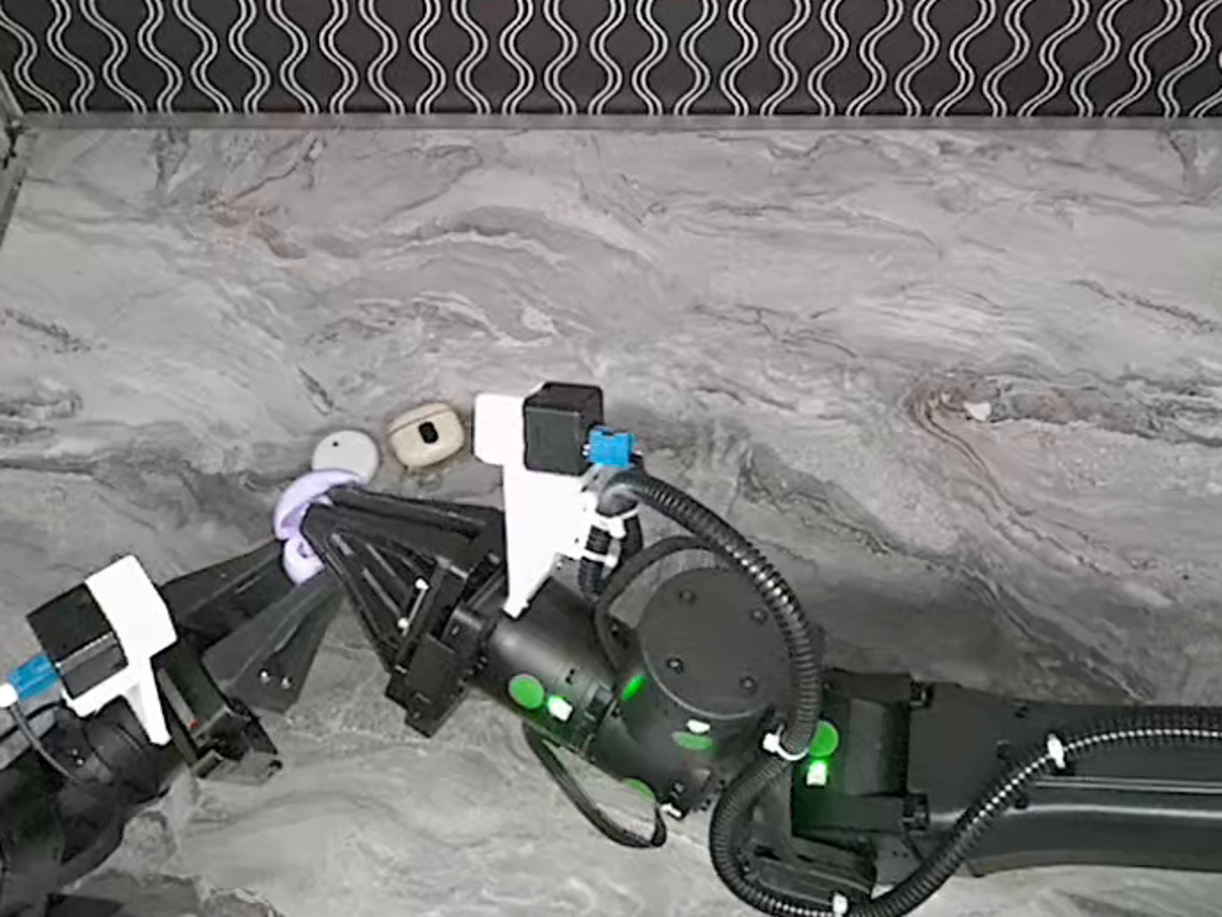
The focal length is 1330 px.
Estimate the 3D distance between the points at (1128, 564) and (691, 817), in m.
0.552
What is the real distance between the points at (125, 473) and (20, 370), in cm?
14.2
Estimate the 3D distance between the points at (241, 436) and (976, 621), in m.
0.556
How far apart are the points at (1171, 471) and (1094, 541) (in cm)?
9.4
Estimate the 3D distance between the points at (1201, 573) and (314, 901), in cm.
64.7
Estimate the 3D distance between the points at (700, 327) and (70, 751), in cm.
62.3
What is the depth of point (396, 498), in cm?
60.0
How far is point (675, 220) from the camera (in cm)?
116.0
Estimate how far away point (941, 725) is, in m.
0.522
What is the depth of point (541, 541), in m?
0.543
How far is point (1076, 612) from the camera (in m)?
0.937
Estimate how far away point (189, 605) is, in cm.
59.5
